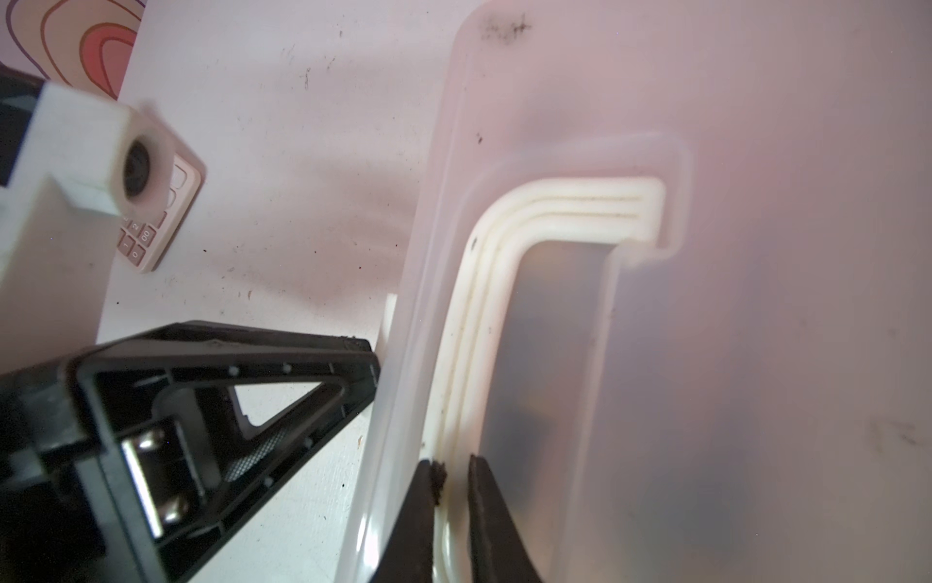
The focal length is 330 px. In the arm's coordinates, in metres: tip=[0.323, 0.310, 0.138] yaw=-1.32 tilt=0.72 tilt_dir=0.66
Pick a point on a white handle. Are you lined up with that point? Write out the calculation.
White handle: pixel (569, 202)
Where the gripper would land, going straight down: (443, 477)
Offset right in the image ~ 0.039 m
Offset up in the image ~ 0.074 m
Image right, in the arm's axes = (cos(yaw), sin(yaw)) = (cos(-1.32), sin(-1.32)) = (0.248, -0.969)
Image up, in the arm's axes = (-sin(yaw), cos(yaw)) = (0.969, 0.248)
Move = offset right * image right + offset up * image up = 0.039 * (0.248, -0.969) + 0.074 * (0.969, 0.248) = (0.081, -0.019) m
Goal = tip + move = (0.323, 0.310) + (0.081, -0.019) = (0.404, 0.291) m
Length of the move = sqrt(0.081**2 + (-0.019)**2) = 0.083 m
Lined up (within 0.02 m)? 0.083 >= 0.02, so no
